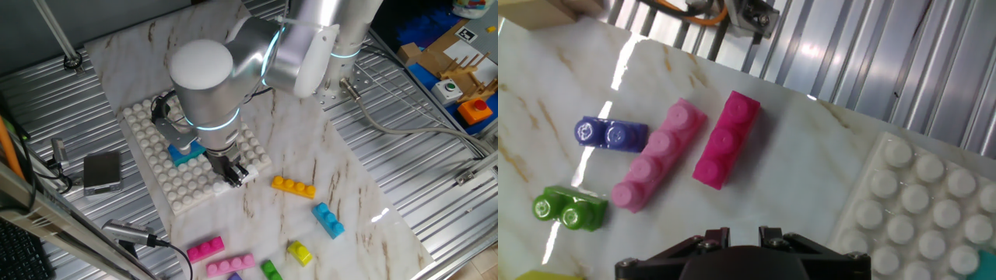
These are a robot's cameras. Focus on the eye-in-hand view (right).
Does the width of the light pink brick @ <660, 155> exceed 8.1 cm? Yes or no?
No.

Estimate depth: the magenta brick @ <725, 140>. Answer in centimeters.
32

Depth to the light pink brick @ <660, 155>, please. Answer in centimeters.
35

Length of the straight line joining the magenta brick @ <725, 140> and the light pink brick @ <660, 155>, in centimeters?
8

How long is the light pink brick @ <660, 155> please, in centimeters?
12

